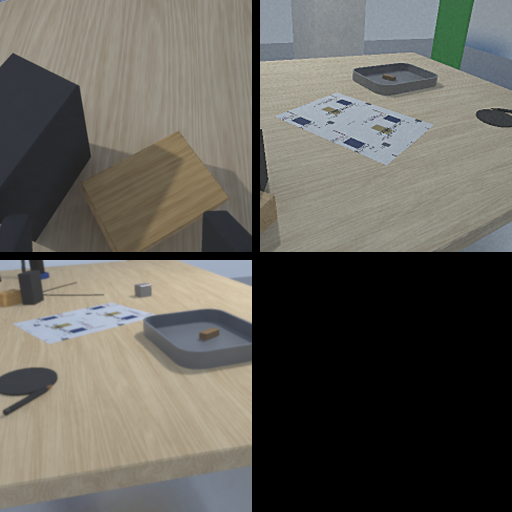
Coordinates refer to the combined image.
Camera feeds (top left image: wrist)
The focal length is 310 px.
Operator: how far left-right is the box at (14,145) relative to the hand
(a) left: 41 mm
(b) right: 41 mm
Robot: (a) left: 41 mm
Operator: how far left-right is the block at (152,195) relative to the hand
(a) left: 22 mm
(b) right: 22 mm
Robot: (b) right: 22 mm
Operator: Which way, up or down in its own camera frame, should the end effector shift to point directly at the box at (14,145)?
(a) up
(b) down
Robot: (a) up
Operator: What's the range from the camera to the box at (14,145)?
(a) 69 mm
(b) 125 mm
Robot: (b) 125 mm
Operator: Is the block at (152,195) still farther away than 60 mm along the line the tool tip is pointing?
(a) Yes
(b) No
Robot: (b) No
